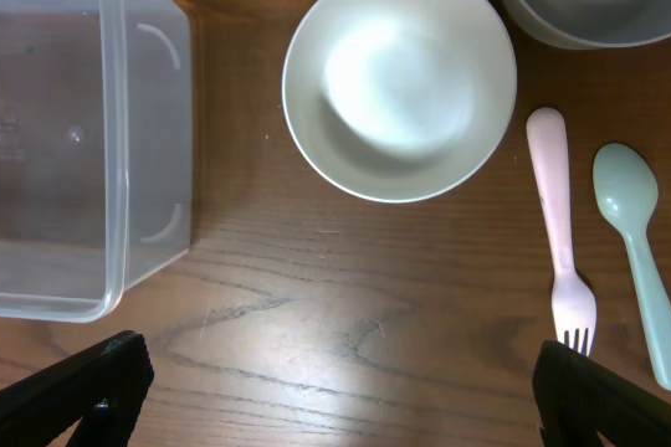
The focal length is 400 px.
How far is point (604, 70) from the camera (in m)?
0.23
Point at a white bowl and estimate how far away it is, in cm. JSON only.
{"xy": [400, 92], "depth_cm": 24.9}
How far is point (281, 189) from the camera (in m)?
0.27
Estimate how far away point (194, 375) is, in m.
0.29
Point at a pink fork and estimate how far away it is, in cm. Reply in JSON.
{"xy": [559, 224], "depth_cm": 24.6}
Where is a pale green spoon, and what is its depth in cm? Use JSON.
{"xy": [640, 250], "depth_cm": 24.2}
